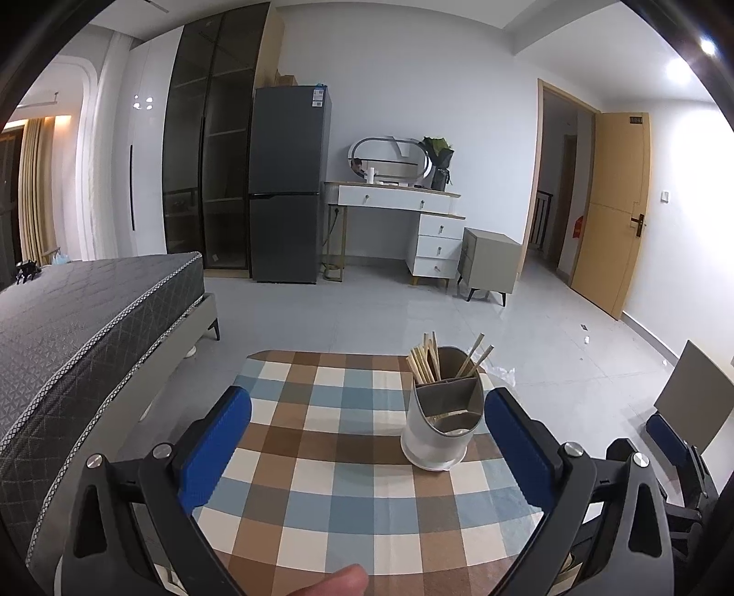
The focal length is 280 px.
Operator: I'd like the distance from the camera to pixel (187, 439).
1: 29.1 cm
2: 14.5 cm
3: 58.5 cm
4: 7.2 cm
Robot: 4: 7.2 cm
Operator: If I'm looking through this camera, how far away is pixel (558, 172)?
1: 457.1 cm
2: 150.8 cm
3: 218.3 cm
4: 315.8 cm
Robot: 4: 315.8 cm
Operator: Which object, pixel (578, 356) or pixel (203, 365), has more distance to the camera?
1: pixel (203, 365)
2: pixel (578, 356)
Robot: 2: pixel (578, 356)
